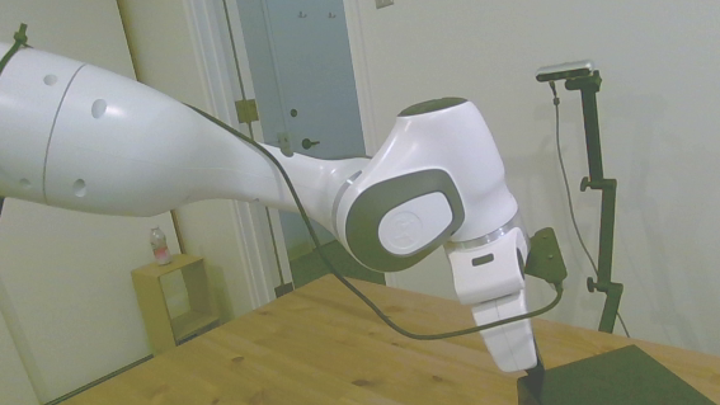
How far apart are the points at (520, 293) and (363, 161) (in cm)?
20.4
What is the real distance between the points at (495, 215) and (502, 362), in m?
0.138
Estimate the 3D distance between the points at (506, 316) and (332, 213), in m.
0.187
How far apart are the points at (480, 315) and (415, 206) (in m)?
0.121
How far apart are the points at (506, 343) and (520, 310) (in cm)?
3.5
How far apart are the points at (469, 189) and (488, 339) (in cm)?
13.9
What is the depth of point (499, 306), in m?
0.458
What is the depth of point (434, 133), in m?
0.442
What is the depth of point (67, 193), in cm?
34.6
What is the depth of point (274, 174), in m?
0.502
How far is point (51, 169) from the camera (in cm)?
33.2
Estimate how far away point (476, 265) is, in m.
0.472
